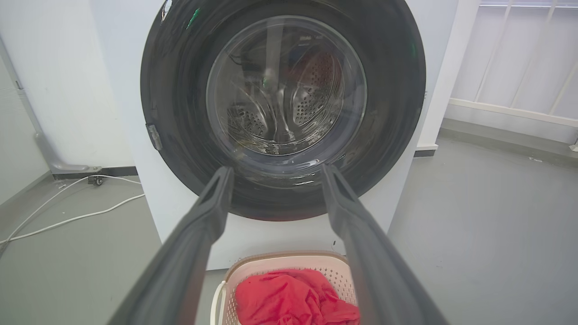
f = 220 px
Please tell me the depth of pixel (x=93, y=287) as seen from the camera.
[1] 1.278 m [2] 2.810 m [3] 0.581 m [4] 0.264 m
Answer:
3
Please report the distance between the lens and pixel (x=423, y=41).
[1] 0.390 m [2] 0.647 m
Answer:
1
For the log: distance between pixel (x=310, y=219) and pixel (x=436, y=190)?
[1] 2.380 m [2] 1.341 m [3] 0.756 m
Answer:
3
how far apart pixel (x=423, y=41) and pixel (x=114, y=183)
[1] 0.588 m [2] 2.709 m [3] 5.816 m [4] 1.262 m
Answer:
4
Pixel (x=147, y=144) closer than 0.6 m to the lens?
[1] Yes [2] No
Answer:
1
